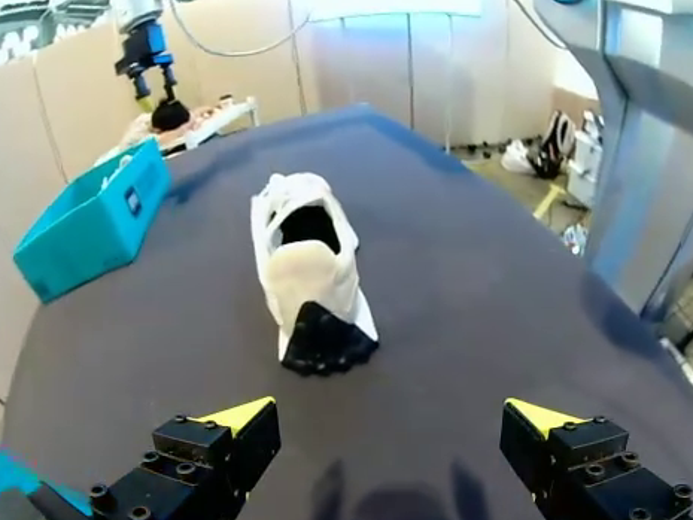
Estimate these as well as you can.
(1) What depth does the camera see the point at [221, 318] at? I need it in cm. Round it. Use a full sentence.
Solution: The depth of the point at [221, 318] is 34 cm.
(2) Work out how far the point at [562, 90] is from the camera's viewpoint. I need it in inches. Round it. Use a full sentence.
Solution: The point at [562, 90] sits 83 in from the camera.
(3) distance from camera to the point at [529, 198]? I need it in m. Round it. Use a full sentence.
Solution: The distance between the lens and the point at [529, 198] is 1.89 m.
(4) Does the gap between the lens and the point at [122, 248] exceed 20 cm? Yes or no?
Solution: yes
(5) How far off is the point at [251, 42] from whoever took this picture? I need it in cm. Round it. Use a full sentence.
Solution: The z-distance from the camera to the point at [251, 42] is 174 cm.
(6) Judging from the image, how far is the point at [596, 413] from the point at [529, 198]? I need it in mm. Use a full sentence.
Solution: A string stretched from the point at [596, 413] to the point at [529, 198] would measure 2075 mm.
